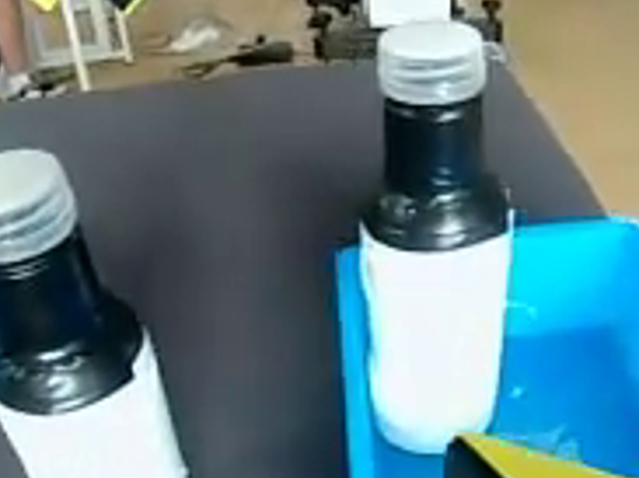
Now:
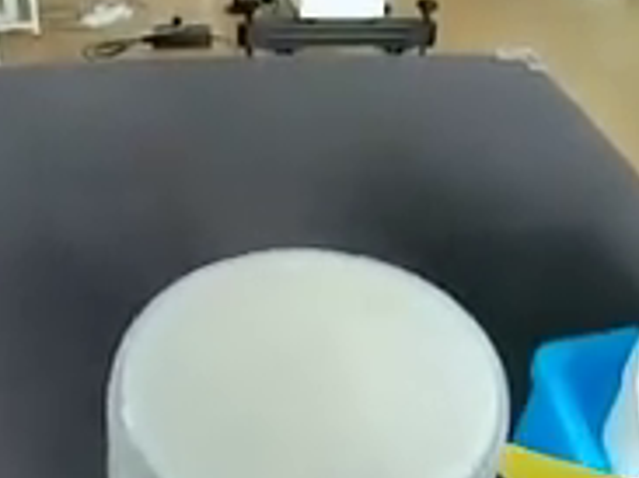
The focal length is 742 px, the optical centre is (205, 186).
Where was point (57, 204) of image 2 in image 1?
[85, 192]
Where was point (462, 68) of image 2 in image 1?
hidden
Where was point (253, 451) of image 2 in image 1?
out of view
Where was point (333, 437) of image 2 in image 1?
out of view
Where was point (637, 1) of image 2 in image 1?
out of view
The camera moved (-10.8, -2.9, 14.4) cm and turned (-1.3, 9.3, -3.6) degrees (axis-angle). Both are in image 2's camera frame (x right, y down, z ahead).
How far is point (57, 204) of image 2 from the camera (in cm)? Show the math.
In image 1: (85, 192)
Lens distortion: small
Corrected for the turn = (85, 192) rotated by (1.3, -9.3, 3.6) degrees = (-43, 163)
Parallax in x = -43 − 57 = -100 px
Pixels from centre = -43 − 205 = -248 px
Depth = (focal length × move right − pixels from centre × move ahead) ÷ parallax = (742 × (-10.8) − (-248) × 14.4) ÷ (-100) = (-8013.6 − (-3571.2)) ÷ (-100) = -4442.4 ÷ (-100) = 44.4 cm
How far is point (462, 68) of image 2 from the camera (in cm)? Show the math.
In image 1: hidden, so can't triangulate
Depth ≈ 60.9 cm
